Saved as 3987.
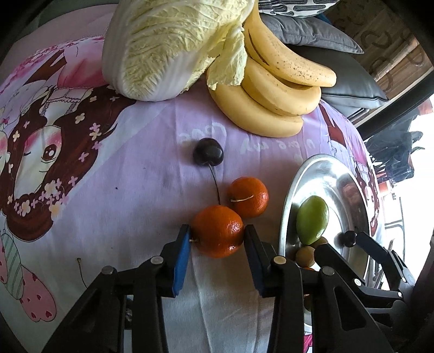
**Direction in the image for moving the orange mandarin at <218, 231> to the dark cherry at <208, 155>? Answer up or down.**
Up

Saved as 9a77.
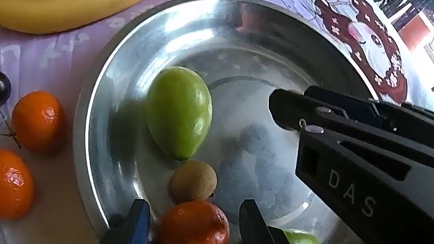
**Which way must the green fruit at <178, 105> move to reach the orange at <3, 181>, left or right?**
Left

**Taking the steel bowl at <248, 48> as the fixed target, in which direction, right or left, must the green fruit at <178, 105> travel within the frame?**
Right

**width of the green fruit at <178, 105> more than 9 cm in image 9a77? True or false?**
False

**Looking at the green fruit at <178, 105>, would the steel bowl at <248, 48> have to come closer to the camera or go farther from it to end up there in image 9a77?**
Closer

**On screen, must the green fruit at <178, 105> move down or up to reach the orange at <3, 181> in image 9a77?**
Down

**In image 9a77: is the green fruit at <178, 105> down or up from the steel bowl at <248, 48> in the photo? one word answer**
Down

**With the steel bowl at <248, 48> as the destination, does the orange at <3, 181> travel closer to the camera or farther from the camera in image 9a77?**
Farther

